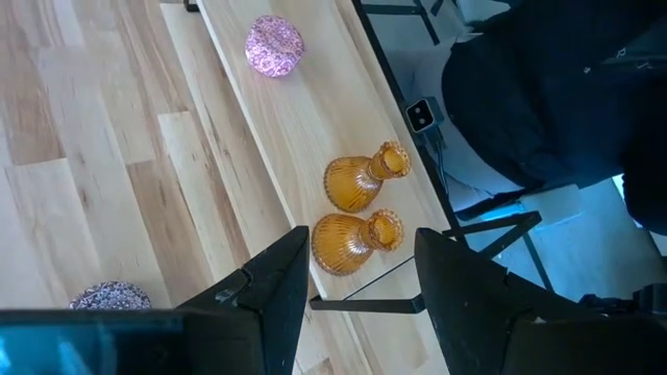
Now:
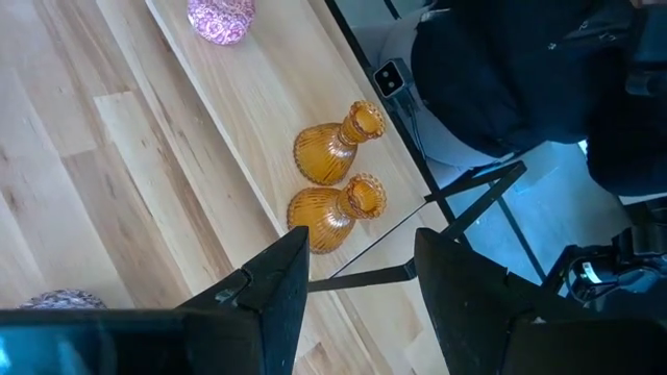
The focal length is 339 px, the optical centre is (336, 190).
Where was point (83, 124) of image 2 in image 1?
[147, 137]
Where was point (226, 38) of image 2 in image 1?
[276, 72]
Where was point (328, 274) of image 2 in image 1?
[343, 295]
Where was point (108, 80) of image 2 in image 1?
[171, 100]
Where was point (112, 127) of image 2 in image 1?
[169, 142]
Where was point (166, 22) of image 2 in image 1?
[226, 54]
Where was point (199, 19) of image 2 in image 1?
[255, 55]
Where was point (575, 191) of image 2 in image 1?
[608, 236]
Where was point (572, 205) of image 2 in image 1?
[603, 251]
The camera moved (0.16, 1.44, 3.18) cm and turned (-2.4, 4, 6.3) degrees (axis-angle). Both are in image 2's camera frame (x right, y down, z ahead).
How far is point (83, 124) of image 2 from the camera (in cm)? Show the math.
In image 1: (147, 137)
Lens distortion: small
Without the rotation = (147, 137) rotated by (2.4, -4, -6.3) degrees = (108, 143)
Shift in x = 108 - 83 = 25 px
Pixels from centre = 108 - 336 = -228 px
Depth = (focal length * move right - pixels from centre * move ahead) / shift = (339 * 0.16 - (-228) * 3.18) / 25 = (54.24 - (-725.04)) / 25 = 779.28 / 25 = 31.2 cm
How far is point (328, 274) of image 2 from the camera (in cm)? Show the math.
In image 1: (343, 295)
Lens distortion: small
Without the rotation = (343, 295) rotated by (2.4, -4, -6.3) degrees = (330, 280)
Shift in y = 280 - 274 = 6 px, too small to triangulate
Depth ≈ 34.2 cm
